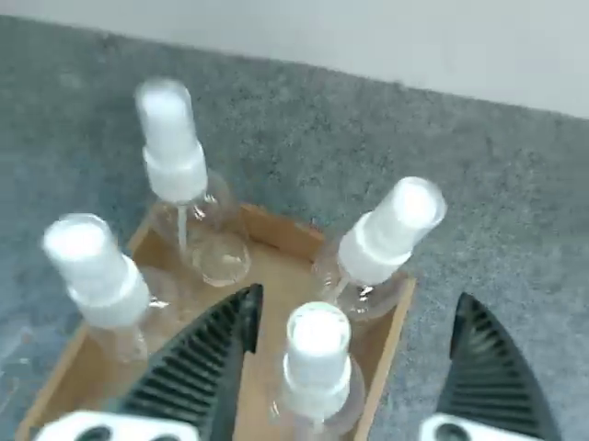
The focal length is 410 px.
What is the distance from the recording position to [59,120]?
0.311 metres

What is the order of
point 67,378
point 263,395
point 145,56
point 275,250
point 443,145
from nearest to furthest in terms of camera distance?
point 67,378
point 263,395
point 275,250
point 443,145
point 145,56

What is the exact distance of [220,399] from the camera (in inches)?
3.33

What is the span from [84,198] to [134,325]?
0.551 ft

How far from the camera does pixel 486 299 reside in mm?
265

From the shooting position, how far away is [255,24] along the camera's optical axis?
1.009 feet

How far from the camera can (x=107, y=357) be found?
24.2cm

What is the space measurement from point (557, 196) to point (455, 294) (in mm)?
107

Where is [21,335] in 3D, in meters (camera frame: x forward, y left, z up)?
(0.253, 0.173, -0.070)

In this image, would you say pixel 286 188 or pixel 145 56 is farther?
pixel 145 56

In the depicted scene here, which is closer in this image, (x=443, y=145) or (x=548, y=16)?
(x=548, y=16)

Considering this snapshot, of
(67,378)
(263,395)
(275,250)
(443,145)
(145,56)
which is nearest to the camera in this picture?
(67,378)

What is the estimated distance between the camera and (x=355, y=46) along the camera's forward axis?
0.307 meters

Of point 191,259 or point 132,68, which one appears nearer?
point 191,259

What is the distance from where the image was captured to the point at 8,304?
0.260 metres

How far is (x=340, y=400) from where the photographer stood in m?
0.134

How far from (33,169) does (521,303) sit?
34.3 centimetres

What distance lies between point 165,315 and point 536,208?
252 millimetres

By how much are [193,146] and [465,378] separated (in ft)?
0.391

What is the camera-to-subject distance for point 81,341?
8.39 inches

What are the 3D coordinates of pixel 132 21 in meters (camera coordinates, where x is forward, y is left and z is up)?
(0.329, 0.136, 0.158)

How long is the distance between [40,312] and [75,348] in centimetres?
6.7

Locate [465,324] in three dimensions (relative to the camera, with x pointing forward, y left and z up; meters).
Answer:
(0.108, -0.042, -0.027)
